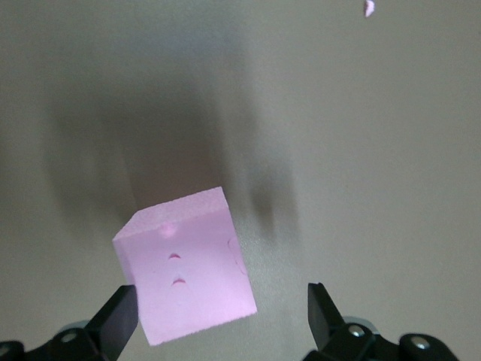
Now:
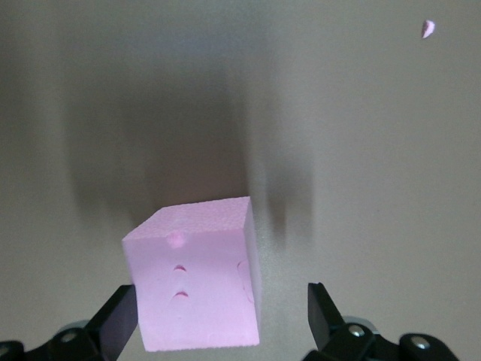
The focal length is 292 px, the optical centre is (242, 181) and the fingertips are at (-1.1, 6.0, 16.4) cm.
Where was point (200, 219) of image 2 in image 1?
[183, 210]
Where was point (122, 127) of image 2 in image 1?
[100, 132]
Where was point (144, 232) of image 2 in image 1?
[133, 229]
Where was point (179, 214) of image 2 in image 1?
[159, 211]
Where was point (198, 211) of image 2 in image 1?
[177, 206]
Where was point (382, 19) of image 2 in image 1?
[326, 4]
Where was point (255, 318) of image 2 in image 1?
[250, 288]
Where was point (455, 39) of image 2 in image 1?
[396, 14]
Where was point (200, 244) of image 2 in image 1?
[190, 230]
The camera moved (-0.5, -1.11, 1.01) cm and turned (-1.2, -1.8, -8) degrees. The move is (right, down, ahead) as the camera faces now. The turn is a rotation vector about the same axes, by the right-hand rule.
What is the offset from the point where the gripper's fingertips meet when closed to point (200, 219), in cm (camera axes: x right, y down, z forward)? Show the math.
Same point in image 1: (183, 210)
Lens distortion: small
Corrected for the turn = (183, 210) rotated by (1.2, 1.8, 8) degrees = (190, 196)
Disparity in y = 196 - 219 = -23 px
Pixels from centre = 196 - 181 = 15 px
Depth = (focal length * move down - pixels from centre * move ahead) / disparity = (292 * (-1.11) - 15 * 1.01) / (-23) = (-324.12 - 15.15) / (-23) = -339.27 / (-23) = 14.8 cm
Right of the camera = (x - centre x) * depth / focal length = (200 - 242) * 14.8 / 292 = -2.1 cm
Down from the camera = (y - centre y) * depth / focal length = (219 - 181) * 14.8 / 292 = 1.9 cm
Offset = (right, down, depth) - fingertips = (-2.1, 1.9, 14.8) - (-1.1, 6.0, 16.4) = (-1.0, -4.1, -1.6) cm
Between the fingers? no
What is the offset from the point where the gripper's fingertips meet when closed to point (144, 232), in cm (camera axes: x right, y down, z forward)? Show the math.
Same point in image 1: (133, 229)
Lens distortion: small
Corrected for the turn = (133, 229) rotated by (1.2, 1.8, 8) degrees = (138, 207)
Disparity in y = 207 - 232 = -25 px
Pixels from centre = 207 - 181 = 26 px
Depth = (focal length * move down - pixels from centre * move ahead) / disparity = (292 * (-1.11) - 26 * 1.01) / (-25) = (-324.12 - 26.26) / (-25) = -350.38 / (-25) = 14.0 cm
Right of the camera = (x - centre x) * depth / focal length = (144 - 242) * 14.0 / 292 = -4.7 cm
Down from the camera = (y - centre y) * depth / focal length = (232 - 181) * 14.0 / 292 = 2.4 cm
Offset = (right, down, depth) - fingertips = (-4.7, 2.4, 14.0) - (-1.1, 6.0, 16.4) = (-3.6, -3.6, -2.4) cm
Between the fingers? no
